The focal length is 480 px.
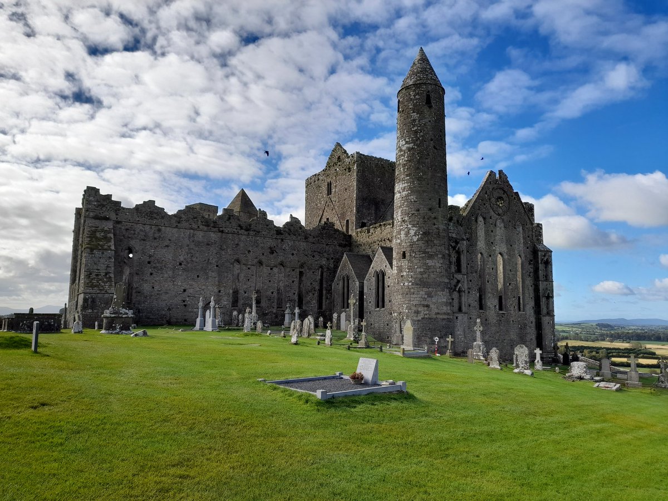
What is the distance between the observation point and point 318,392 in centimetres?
1093

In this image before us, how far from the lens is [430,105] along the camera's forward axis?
1157 inches

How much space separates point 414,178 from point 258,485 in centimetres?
2357

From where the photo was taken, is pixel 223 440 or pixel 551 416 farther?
pixel 551 416

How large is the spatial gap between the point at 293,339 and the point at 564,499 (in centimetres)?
1582

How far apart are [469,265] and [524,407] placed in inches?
814

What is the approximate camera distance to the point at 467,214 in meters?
33.9

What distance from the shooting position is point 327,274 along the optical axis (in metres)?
40.0

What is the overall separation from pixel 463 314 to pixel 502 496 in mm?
21706

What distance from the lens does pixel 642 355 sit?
79.4 m

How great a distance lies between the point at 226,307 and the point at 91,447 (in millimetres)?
27834

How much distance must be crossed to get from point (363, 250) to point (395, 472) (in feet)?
102

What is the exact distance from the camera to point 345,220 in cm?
4325

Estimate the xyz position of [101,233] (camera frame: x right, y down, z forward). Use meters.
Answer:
(-14.75, -1.08, 30.62)

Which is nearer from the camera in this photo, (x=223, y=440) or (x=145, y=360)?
(x=223, y=440)

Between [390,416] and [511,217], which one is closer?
[390,416]

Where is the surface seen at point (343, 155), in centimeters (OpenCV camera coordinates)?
(85, -878, 4462)

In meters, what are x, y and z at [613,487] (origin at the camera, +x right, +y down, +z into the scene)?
(5.10, 4.33, 8.80)

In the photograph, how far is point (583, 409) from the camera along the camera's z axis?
1420 cm

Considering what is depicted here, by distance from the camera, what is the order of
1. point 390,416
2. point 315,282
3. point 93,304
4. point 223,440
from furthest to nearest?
point 315,282, point 93,304, point 390,416, point 223,440

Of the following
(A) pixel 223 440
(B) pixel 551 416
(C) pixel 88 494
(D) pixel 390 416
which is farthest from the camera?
(B) pixel 551 416

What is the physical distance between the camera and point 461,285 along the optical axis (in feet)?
97.3

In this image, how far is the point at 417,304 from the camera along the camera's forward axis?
27453 millimetres
